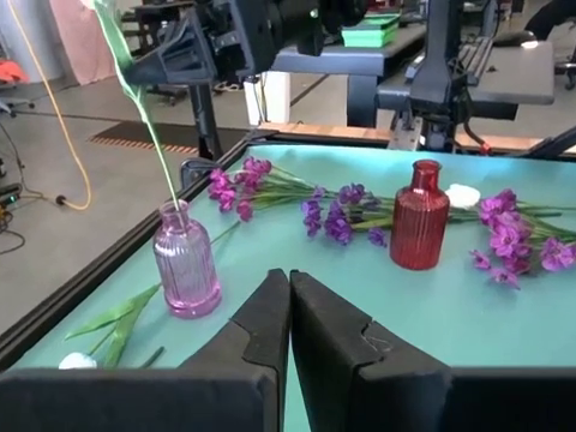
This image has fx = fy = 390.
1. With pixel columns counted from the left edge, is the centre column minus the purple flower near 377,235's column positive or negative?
Negative
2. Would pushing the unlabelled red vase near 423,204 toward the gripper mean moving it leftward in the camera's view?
Yes
